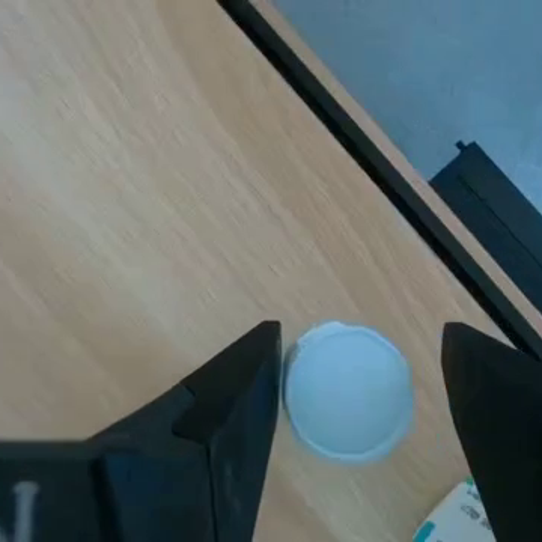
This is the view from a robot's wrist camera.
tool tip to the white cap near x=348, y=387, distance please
Looks like 1.5 centimetres.
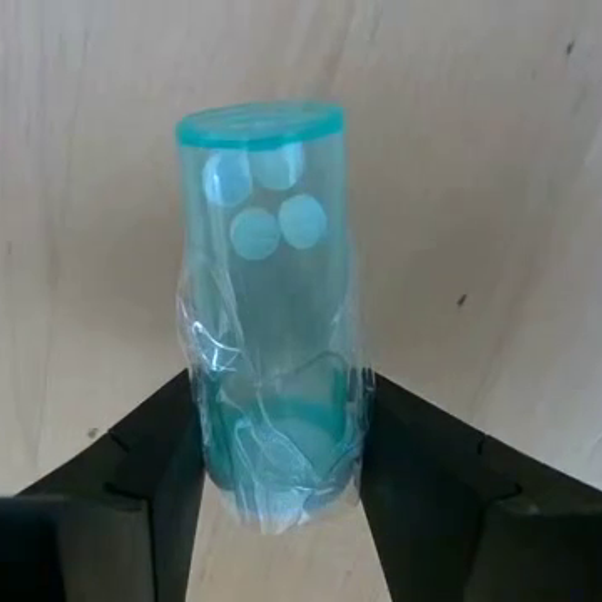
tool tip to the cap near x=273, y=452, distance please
Looks like 2.3 centimetres.
